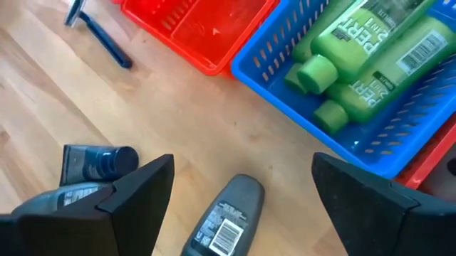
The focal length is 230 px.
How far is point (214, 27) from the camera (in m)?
0.228
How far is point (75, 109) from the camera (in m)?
0.265
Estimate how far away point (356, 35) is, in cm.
13.9
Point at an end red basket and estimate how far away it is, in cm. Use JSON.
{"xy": [412, 176], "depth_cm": 11.5}
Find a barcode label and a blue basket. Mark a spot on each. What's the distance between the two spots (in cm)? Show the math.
Barcode label: at (222, 245), depth: about 16.0 cm
Blue basket: at (377, 145), depth: about 15.2 cm
Difference in the image plane: about 12.4 cm
Depth difference = 16.0 - 15.2 = 0.8 cm
Total distance = sqrt(difference in the image plane^2 + depth difference^2) = sqrt(12.4^2 + 0.8^2) = 12.4 cm
